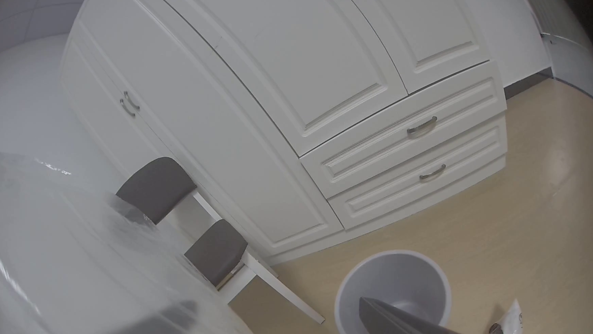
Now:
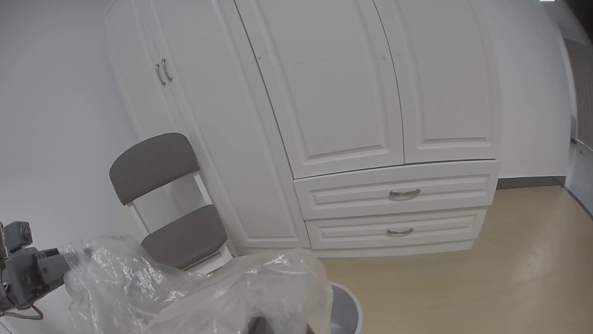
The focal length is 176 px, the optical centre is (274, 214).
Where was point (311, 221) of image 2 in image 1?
[335, 198]
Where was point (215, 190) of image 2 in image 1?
[220, 204]
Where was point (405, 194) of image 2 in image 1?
[423, 127]
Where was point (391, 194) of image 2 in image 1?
[408, 132]
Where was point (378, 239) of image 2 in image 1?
[413, 191]
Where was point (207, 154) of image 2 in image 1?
[199, 168]
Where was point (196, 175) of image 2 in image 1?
[196, 194]
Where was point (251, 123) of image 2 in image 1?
[232, 115]
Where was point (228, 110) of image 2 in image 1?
[204, 112]
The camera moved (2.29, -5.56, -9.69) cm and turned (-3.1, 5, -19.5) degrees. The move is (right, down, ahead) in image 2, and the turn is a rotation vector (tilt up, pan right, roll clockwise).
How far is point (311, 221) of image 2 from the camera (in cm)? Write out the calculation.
Same point in image 1: (335, 198)
Lens distortion: small
Corrected for the turn = (335, 198) rotated by (3.1, -5, 19.5) degrees = (322, 207)
Disparity in y = 207 - 221 = -14 px
Pixels from centre = 207 - 214 = -7 px
Depth = (focal length · move down - pixels from centre · move ahead) / disparity = (176 · (-5.56) - (-7) · (-9.69)) / (-14) = (-978.56 - 67.83) / (-14) = -1046.39 / (-14) = 74.7 cm
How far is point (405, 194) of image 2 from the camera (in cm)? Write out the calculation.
Same point in image 1: (423, 127)
Lens distortion: too large to triangulate
Depth by eye ≈ 51.5 cm
